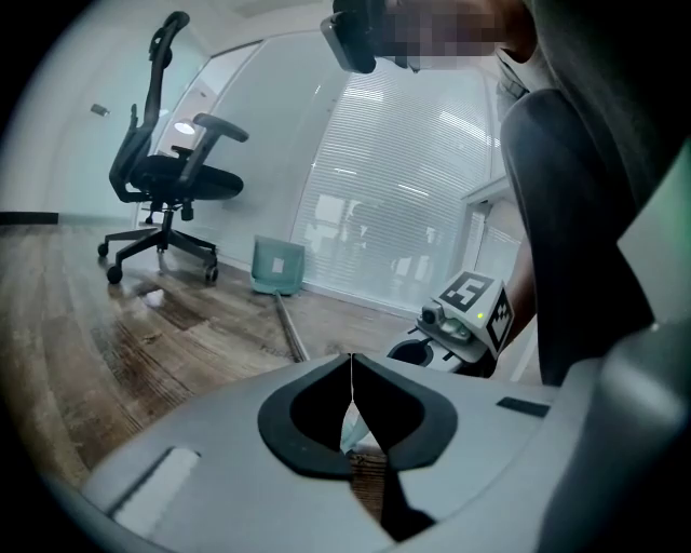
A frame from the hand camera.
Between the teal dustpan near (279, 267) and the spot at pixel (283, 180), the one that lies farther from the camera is the spot at pixel (283, 180).
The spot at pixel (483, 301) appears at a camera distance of 13 cm.
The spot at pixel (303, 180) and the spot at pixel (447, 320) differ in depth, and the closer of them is the spot at pixel (447, 320).
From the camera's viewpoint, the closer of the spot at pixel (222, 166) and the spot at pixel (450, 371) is the spot at pixel (450, 371).
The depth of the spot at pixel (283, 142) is 80 cm.
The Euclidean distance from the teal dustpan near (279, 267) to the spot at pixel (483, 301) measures 74 cm.
